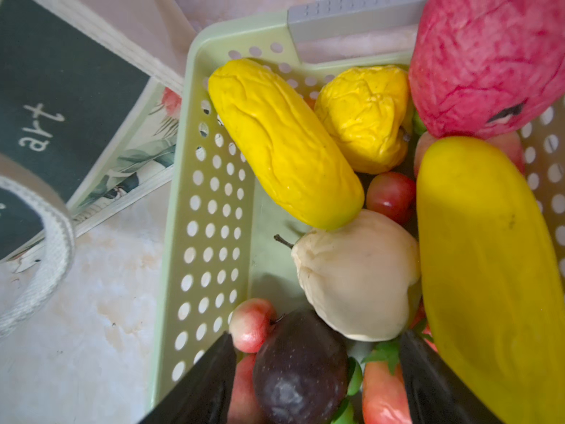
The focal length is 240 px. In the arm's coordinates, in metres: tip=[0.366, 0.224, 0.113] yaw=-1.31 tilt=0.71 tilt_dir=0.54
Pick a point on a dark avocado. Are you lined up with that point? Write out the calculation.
Dark avocado: at (301, 364)
Where the gripper would land if it went straight down: (330, 321)
Gap right in the picture ≈ -0.016 m
Gap up in the picture ≈ -0.023 m
Picture right, in the arm's axes = (cos(yaw), sin(yaw)) = (cos(-1.31), sin(-1.31)) = (0.258, -0.966)
Picture up, in the arm's axes = (-sin(yaw), cos(yaw)) = (0.966, 0.258)
Move = gap right × picture right + gap up × picture up = -0.016 × (0.258, -0.966) + (-0.023) × (0.966, 0.258) = (-0.026, 0.010) m
Target = tip + move = (0.366, 0.224) + (-0.026, 0.010) = (0.340, 0.234) m
Length of the move = √((-0.026)² + 0.010²) = 0.028 m
Lined up (within 0.02 m)? 0.028 ≥ 0.02, so no
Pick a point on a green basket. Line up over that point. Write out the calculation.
Green basket: at (227, 264)
Where the gripper would land if it went straight down: (330, 321)
Gap right in the picture ≈ -0.082 m
Gap up in the picture ≈ 0.028 m
Picture right, in the arm's axes = (cos(yaw), sin(yaw)) = (cos(-1.31), sin(-1.31)) = (0.258, -0.966)
Picture up, in the arm's axes = (-sin(yaw), cos(yaw)) = (0.966, 0.258)
Move = gap right × picture right + gap up × picture up = -0.082 × (0.258, -0.966) + 0.028 × (0.966, 0.258) = (0.006, 0.086) m
Target = tip + move = (0.366, 0.224) + (0.006, 0.086) = (0.372, 0.310) m
Length of the move = √(0.006² + 0.086²) = 0.086 m
Lined up before moving (within 0.02 m)? 0.086 ≥ 0.02, so no
